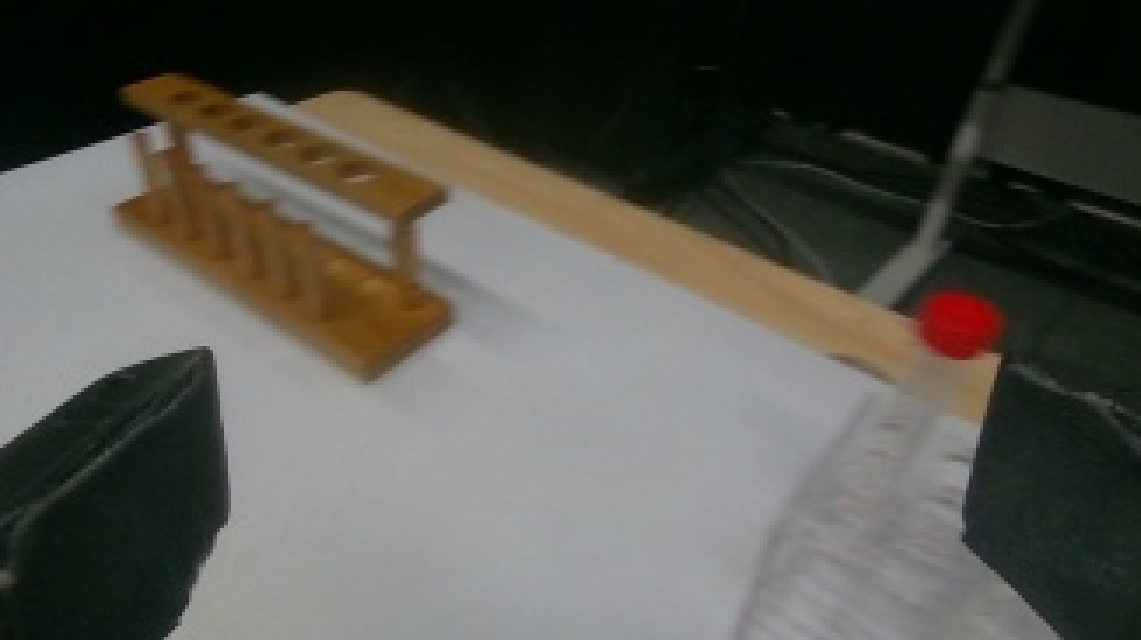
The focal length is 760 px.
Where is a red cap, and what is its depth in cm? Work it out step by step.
Pixel: (957, 316)
Endpoints: (931, 296), (983, 348)
Apparent size = sqrt((983 - 931)^2 + (348 - 296)^2) = 74 px
True size: about 2.1 cm
Depth = focal length * true size / apparent size = 760 * 2.1 / 74 = 21.6 cm
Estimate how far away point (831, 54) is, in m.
2.02
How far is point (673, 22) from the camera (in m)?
1.51
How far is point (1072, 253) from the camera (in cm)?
167.7
